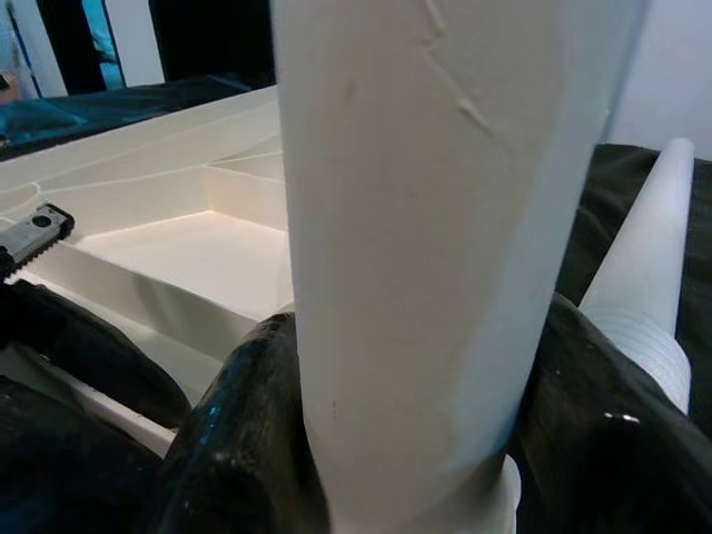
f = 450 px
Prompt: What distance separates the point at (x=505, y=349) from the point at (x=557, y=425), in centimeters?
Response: Close to 1.1 cm.

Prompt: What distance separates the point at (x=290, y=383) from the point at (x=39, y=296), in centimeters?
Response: Close to 14.5 cm.

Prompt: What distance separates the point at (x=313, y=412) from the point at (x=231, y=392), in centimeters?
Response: Close to 1.2 cm.

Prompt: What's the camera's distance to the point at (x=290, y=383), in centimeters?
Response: The point at (x=290, y=383) sits about 6.2 cm away.

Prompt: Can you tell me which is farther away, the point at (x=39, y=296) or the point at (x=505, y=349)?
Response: The point at (x=39, y=296), I'd say.

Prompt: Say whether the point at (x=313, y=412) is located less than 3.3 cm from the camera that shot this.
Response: No.

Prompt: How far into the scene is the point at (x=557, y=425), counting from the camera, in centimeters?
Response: 5.7 cm from the camera.

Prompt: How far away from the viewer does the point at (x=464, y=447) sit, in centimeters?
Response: Roughly 6.2 cm from the viewpoint.

